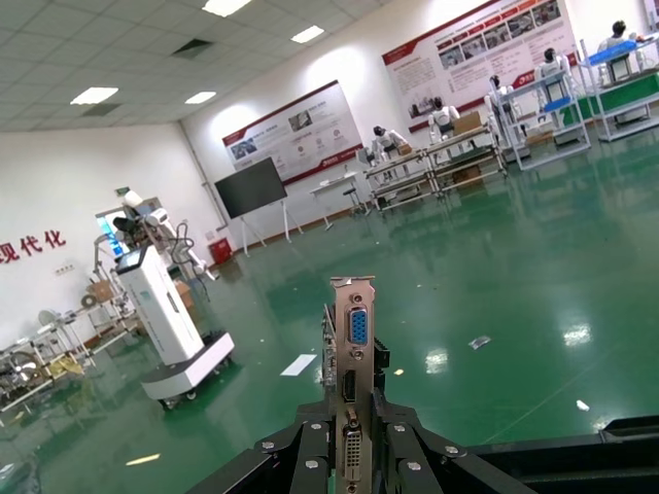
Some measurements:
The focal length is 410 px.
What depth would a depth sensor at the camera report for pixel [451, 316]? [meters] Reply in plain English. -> Around 2.71 metres.
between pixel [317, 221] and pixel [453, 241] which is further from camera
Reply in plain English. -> Pixel [317, 221].
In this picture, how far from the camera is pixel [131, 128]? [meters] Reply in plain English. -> It's roughly 7.88 metres from the lens.
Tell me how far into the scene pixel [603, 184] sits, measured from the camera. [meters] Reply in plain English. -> I'd estimate 3.99 metres.
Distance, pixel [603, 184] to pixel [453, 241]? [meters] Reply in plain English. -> Roughly 1.57 metres in a straight line.
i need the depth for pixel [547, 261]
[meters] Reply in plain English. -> 2.90 metres.
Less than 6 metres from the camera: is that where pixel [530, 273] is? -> Yes.
